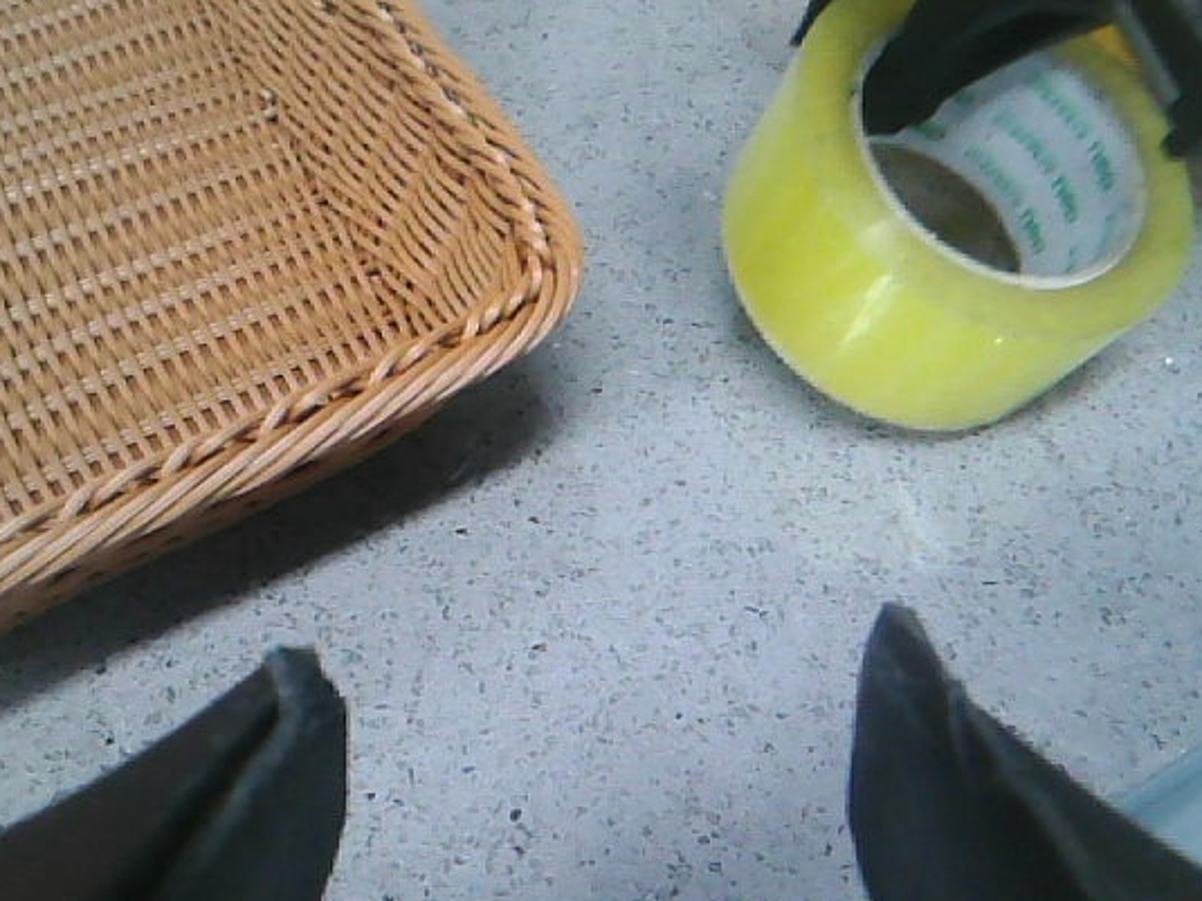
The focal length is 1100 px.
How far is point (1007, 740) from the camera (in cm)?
9.5
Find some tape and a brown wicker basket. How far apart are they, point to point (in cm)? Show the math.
Tape: pixel (926, 335), depth ~ 26.1 cm
Brown wicker basket: pixel (223, 234), depth ~ 33.7 cm
Offset across the image ~ 19.7 cm
Depth offset = 33.7 - 26.1 = 7.6 cm
Distance = sqrt(offset across the image**2 + depth offset**2) = sqrt(19.7**2 + 7.6**2) = 21.1 cm
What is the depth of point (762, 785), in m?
0.259
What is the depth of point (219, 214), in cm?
34.2
